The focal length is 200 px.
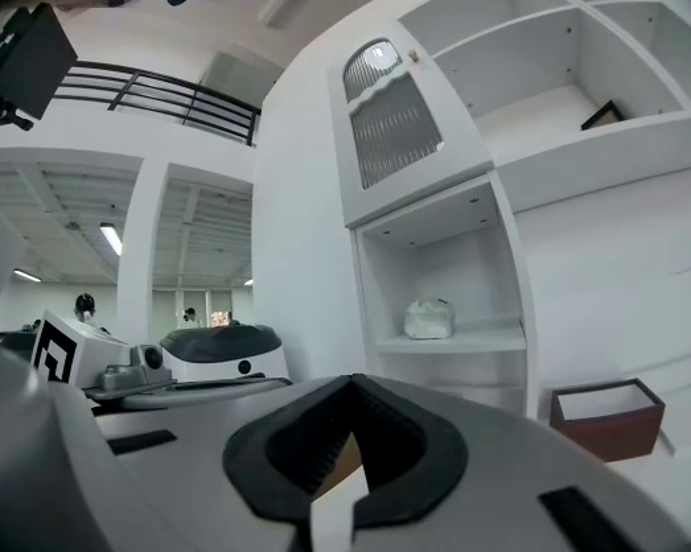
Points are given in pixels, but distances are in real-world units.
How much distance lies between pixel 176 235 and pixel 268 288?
2.530 meters

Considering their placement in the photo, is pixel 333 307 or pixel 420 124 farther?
pixel 333 307

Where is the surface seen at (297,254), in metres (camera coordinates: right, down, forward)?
(-0.259, -0.119, 1.070)

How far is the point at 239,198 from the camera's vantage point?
81.98 inches

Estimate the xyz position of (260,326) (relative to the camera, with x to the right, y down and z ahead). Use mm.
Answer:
(-392, 235, 872)

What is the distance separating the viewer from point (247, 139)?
1.950m

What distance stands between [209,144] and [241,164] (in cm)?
35.8

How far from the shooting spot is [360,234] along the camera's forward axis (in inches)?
16.22

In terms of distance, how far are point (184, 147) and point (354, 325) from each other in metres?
2.010

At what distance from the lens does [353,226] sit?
0.416 metres

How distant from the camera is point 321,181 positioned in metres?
0.935

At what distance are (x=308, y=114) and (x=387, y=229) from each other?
4.036 ft

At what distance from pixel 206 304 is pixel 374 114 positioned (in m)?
7.147

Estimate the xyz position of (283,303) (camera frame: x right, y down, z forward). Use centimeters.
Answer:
(-37.6, 16.3, 117.3)

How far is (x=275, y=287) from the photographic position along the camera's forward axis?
125.9 centimetres

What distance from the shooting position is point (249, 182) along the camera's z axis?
1722mm

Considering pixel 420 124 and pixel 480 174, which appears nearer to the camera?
pixel 480 174

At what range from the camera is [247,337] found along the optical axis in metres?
0.755

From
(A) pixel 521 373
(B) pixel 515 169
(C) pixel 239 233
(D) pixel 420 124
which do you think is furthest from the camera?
(C) pixel 239 233

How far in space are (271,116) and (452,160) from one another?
7.120ft

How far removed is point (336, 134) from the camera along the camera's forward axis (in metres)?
0.457

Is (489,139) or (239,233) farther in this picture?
(239,233)

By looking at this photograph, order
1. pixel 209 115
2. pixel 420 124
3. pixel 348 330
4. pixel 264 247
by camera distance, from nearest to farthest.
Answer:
pixel 420 124 → pixel 348 330 → pixel 264 247 → pixel 209 115
